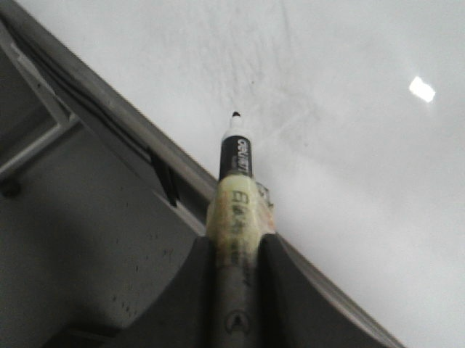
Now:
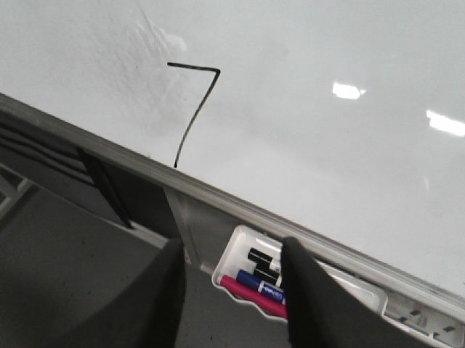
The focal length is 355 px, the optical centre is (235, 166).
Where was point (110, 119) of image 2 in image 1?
[198, 132]
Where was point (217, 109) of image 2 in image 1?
[348, 173]
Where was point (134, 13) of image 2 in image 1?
[273, 11]
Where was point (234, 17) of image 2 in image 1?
[426, 62]
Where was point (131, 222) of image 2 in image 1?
[177, 202]
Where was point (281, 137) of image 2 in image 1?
[432, 244]
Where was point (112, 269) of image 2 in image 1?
[142, 223]
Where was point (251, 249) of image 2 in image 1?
hidden
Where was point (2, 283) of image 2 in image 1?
[37, 205]
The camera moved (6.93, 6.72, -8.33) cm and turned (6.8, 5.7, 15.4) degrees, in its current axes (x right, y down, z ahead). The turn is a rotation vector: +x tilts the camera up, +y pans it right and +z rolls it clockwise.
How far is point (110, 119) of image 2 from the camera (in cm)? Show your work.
Match in image 1: (198, 132)
Lens distortion: small
Without the rotation = (198, 132) rotated by (-6.8, -5.7, -15.4) degrees = (160, 190)
Disparity in y = 190 - 119 = 71 px
Pixels from centre = 190 - 166 = 24 px
Depth = (focal length * move down - pixels from centre * move ahead) / disparity = (355 * 6.72 - 24 * (-8.33)) / 71 = (2385.6 - (-199.92)) / 71 = 2585.52 / 71 = 36.4 cm
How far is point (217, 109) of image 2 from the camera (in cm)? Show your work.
Match in image 1: (348, 173)
Lens distortion: small
Without the rotation = (348, 173) rotated by (-6.8, -5.7, -15.4) degrees = (314, 189)
Disparity in x = 314 - 217 = 97 px
Pixels from centre = 314 - 235 = 79 px
Depth = (focal length * move right - pixels from centre * move ahead) / disparity = (355 * 6.93 - 79 * (-8.33)) / 97 = (2460.15 - (-658.07)) / 97 = 3118.22 / 97 = 32.1 cm
